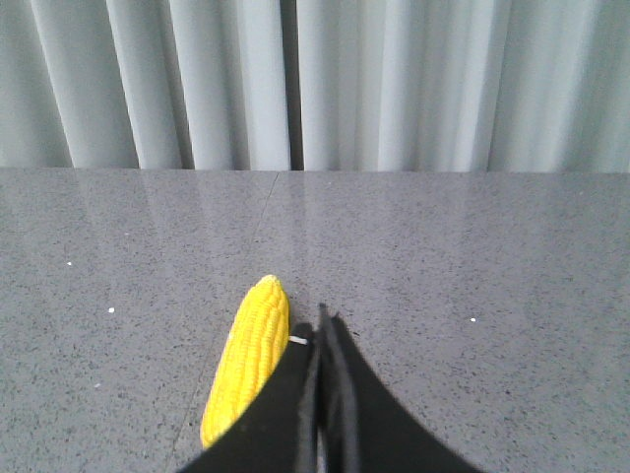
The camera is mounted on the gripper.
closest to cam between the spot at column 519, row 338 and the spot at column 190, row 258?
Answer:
spot at column 519, row 338
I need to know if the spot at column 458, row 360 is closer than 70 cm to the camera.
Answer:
yep
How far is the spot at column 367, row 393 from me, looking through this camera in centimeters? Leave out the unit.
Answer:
8
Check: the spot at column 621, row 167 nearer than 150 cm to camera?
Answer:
yep
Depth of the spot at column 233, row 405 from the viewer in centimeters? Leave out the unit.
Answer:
31
